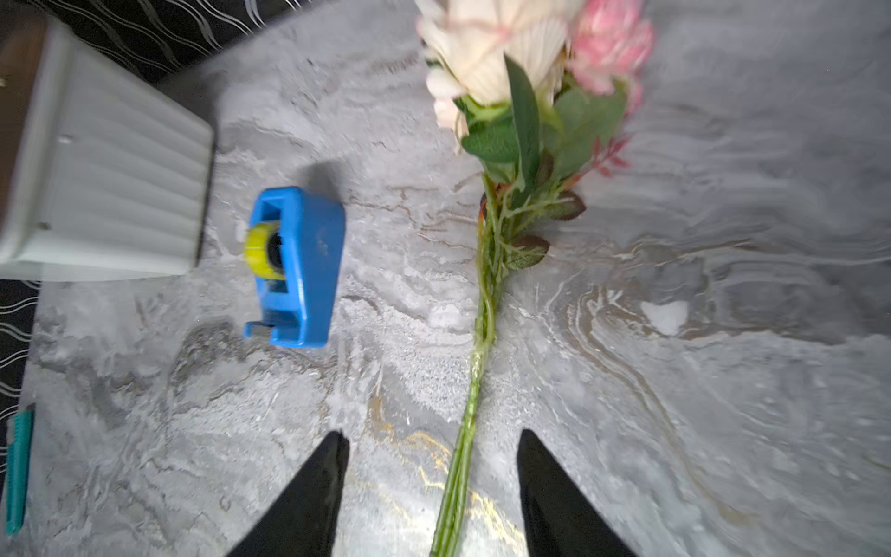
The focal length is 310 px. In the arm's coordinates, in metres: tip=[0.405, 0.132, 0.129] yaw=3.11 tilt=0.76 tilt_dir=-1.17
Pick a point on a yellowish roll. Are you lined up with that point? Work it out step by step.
Yellowish roll: at (258, 238)
Going straight down, the gripper lands at: (501, 396)
Offset right in the image ≈ -0.157 m
Offset up in the image ≈ 0.098 m
Image right, in the arm's axes = (cos(yaw), sin(yaw)) = (cos(3.11), sin(3.11)) = (-1.000, 0.032)
Image up, in the arm's axes = (-sin(yaw), cos(yaw)) = (-0.032, -1.000)
Move = offset right · image right + offset up · image up = -0.157 · (-1.000, 0.032) + 0.098 · (-0.032, -1.000) = (0.154, -0.103) m
Goal = tip + move = (0.405, 0.132) + (0.154, -0.103) = (0.559, 0.029) m
Distance to move = √(0.154² + (-0.103)²) = 0.185 m
Lined up (within 0.02 m)? 0.185 ≥ 0.02, so no
